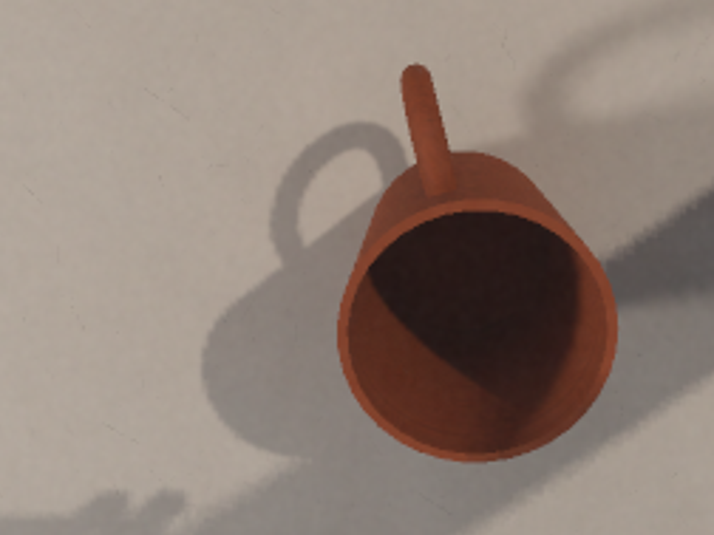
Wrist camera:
Operator: distance camera the mug seen at (471, 304)
A) 15 cm B) 32 cm
Robot: B
Operator: What is the direct line distance between the mug seen at (471, 304) and point (191, 377)?
A) 19 cm B) 26 cm C) 13 cm
Robot: C
Operator: What's the z-distance of point (315, 332) from the camera?
A) 8 cm B) 4 cm C) 17 cm D) 34 cm
Robot: D
Operator: What's the distance to point (344, 137) from the camera position?
A) 31 cm B) 44 cm
Robot: A
